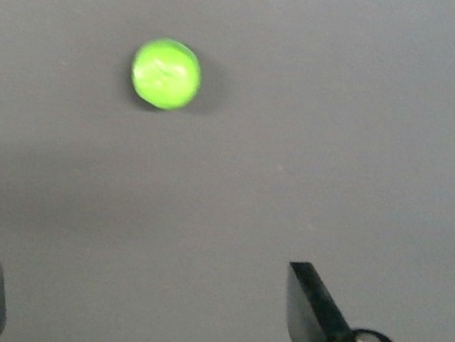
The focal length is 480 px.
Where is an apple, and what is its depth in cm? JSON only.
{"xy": [167, 74], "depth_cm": 51.4}
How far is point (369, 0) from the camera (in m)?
0.56
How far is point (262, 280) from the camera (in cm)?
61.7
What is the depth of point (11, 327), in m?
0.64
